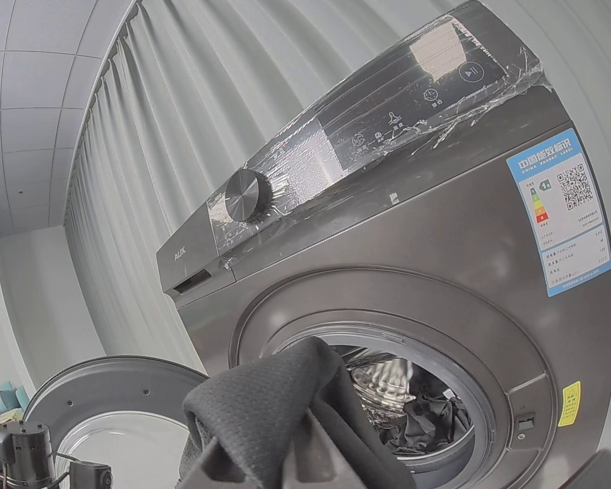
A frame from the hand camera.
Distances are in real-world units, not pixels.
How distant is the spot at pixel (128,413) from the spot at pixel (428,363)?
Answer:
Approximately 40.6 centimetres.
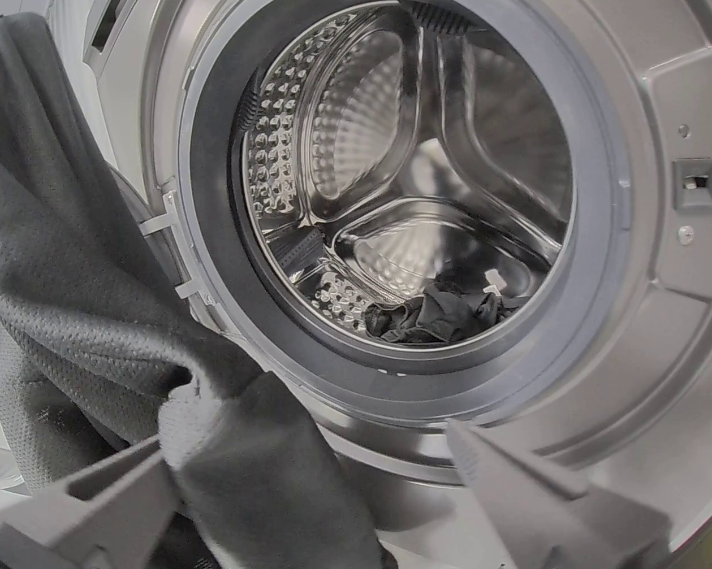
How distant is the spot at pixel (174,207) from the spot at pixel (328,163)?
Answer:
Approximately 30.1 centimetres.
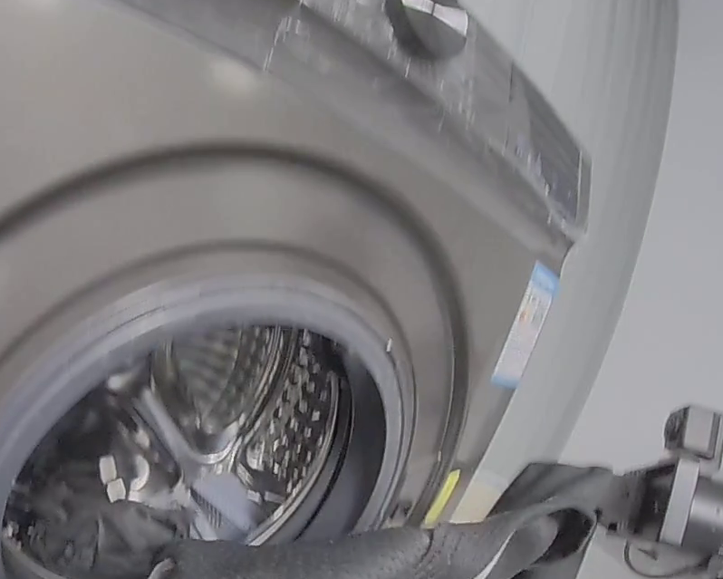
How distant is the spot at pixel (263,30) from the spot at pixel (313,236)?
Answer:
Approximately 11.3 centimetres.
